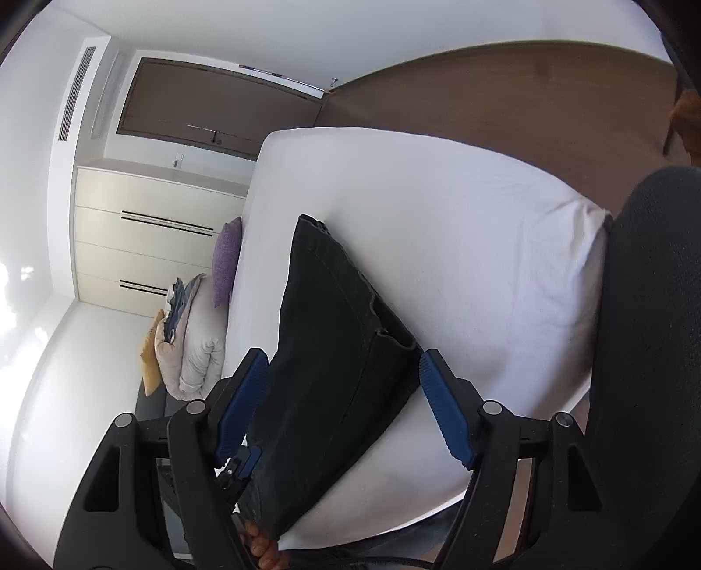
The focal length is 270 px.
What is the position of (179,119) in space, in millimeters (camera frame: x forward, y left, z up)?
(2302, 1923, 1957)

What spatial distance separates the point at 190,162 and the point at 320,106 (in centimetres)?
174.8

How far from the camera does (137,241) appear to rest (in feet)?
8.048

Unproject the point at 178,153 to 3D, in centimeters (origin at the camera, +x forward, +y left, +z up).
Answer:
(253.7, 197.4, 158.8)

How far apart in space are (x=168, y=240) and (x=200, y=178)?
804 mm

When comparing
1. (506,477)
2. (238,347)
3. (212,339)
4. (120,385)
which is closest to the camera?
(506,477)

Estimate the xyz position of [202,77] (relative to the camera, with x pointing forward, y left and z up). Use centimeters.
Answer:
(209.9, 161.7, 239.7)

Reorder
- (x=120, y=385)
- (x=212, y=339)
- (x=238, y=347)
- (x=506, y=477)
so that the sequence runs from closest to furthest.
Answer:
1. (x=506, y=477)
2. (x=238, y=347)
3. (x=212, y=339)
4. (x=120, y=385)

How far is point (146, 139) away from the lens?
2243 millimetres

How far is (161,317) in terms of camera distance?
1.433 m

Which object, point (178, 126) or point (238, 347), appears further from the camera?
point (178, 126)

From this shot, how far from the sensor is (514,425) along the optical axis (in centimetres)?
6.2

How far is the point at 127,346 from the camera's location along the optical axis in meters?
2.390

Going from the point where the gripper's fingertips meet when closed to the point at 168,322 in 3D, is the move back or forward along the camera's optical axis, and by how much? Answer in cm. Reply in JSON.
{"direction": "forward", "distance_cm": 117.7}

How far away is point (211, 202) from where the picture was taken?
8.389 ft

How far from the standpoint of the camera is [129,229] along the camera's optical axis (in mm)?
2328

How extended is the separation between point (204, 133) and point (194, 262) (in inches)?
62.61

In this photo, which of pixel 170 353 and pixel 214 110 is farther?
pixel 214 110

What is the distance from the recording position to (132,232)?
236.6cm

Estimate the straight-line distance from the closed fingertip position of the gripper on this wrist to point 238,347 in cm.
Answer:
86.2

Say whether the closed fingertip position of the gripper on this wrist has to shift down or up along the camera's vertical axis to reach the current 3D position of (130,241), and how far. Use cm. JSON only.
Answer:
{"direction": "up", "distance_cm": 54.0}

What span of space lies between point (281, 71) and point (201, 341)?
2799 mm

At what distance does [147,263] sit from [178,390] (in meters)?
2.054

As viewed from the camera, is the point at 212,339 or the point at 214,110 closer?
the point at 212,339

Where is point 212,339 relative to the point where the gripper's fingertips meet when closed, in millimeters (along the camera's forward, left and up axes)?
(1114, 661, -242)

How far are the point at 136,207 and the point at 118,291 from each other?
1265mm

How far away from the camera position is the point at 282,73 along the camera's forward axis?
2.272 metres
